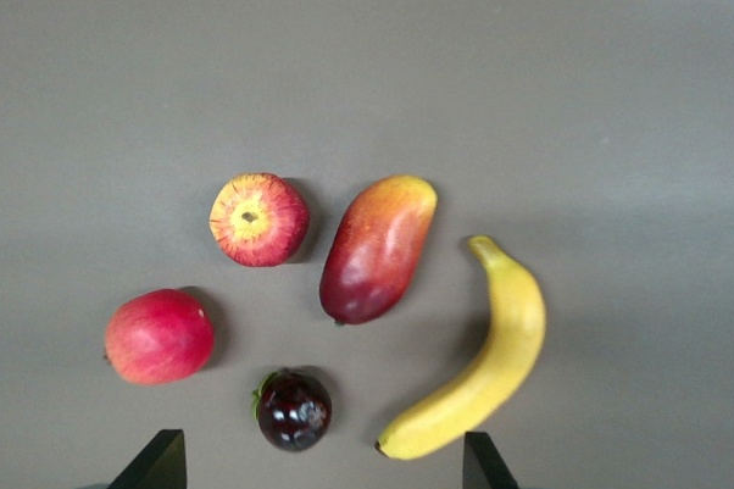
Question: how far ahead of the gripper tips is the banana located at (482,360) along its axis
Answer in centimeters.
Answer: Approximately 19.3 centimeters.

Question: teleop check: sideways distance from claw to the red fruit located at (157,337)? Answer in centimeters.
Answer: 13.5 centimeters to the left.

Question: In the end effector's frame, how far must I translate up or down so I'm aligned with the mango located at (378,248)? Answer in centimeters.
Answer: 6.8 centimeters up.

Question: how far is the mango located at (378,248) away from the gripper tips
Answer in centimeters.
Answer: Approximately 19.0 centimeters.

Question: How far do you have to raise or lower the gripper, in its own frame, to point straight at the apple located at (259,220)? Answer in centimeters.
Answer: 8.8 centimeters up.

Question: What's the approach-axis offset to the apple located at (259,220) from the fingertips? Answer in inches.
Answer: Approximately 7.0 inches.

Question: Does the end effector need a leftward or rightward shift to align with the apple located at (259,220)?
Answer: Left.

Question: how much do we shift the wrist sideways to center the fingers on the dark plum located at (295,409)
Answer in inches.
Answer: 1.3 inches to the left.

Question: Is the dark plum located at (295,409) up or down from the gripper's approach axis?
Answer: Down.

